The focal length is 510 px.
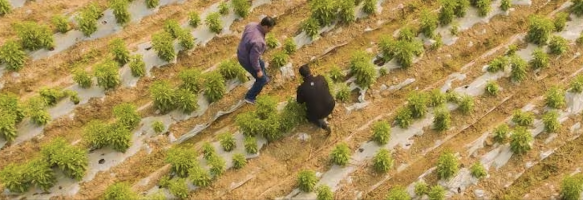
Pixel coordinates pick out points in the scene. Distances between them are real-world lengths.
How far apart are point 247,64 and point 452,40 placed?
6.05 metres

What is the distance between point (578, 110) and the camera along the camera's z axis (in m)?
12.8

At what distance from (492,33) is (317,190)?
696 centimetres

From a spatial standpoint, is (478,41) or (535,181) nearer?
(535,181)

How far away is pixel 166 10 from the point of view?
14.5 m

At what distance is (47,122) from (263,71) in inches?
213

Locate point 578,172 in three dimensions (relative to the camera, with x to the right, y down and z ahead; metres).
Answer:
(6.79, 1.70, 12.02)

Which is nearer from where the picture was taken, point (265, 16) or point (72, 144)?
point (72, 144)

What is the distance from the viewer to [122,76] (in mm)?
13250

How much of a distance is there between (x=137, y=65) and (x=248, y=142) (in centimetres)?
367

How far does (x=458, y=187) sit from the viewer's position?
1173cm

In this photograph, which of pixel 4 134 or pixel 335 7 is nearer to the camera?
pixel 4 134

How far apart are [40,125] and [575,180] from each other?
1256 cm

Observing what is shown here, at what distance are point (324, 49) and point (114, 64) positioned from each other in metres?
5.55

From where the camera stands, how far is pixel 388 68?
13.6 m

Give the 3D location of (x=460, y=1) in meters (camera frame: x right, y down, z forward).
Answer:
(4.77, -2.76, 14.33)

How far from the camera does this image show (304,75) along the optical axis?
436 inches

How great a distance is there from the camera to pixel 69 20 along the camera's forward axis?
14.1 meters

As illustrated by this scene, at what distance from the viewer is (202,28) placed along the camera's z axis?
1416 centimetres

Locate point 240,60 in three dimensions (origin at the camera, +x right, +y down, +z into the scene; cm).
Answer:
(-118, -91, 1169)

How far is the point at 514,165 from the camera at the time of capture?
39.6ft
